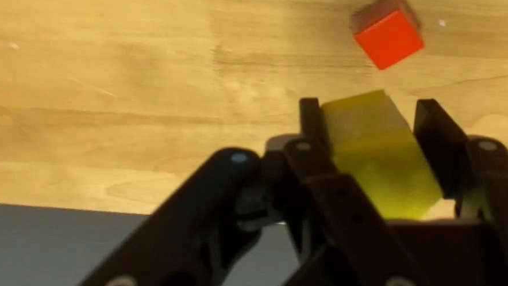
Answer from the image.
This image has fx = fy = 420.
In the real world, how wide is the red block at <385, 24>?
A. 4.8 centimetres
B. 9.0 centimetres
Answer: A. 4.8 centimetres
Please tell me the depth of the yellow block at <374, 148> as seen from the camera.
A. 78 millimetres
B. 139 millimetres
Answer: B. 139 millimetres
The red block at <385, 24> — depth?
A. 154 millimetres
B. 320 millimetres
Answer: B. 320 millimetres
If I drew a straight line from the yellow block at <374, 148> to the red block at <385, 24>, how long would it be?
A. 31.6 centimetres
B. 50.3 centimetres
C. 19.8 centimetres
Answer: C. 19.8 centimetres
